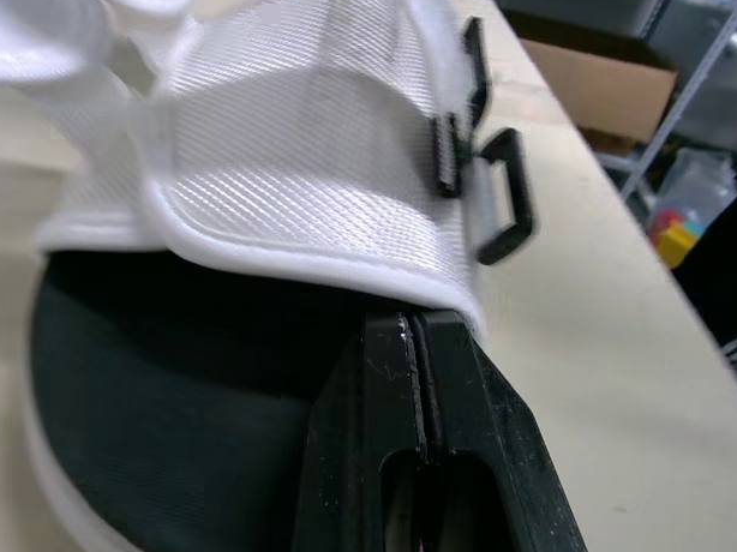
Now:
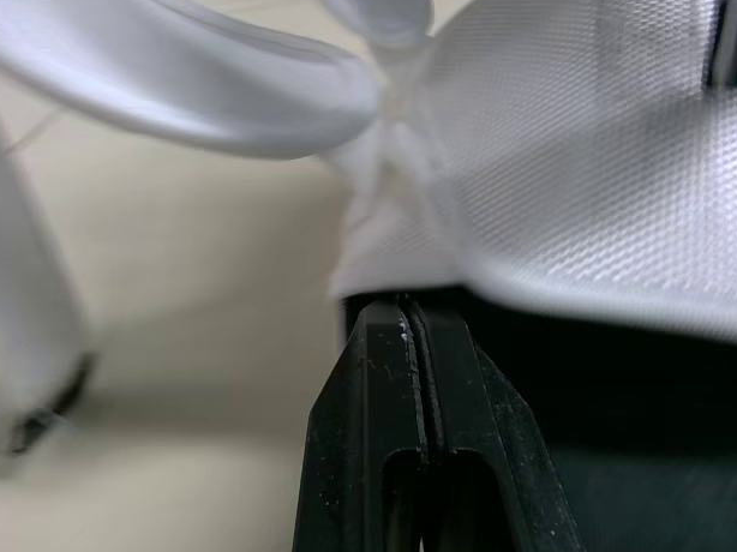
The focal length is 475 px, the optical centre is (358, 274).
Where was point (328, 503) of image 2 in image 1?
on the gripper
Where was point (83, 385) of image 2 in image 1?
out of view
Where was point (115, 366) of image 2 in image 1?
out of view
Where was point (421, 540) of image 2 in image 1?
on the gripper
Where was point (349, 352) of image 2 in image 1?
on the gripper
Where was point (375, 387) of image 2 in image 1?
on the gripper
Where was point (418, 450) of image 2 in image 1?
on the gripper
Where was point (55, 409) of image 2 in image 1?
out of view
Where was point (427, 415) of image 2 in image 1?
on the gripper
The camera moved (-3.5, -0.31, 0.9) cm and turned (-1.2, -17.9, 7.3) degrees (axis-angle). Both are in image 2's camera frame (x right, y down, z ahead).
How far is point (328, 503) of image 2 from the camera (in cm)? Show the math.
Match in image 1: it moves with the camera, so can't triangulate
Depth by eye ≈ 5.3 cm
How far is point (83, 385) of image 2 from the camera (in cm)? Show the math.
Match in image 1: out of view, so can't triangulate
Depth by eye ≈ 12.5 cm
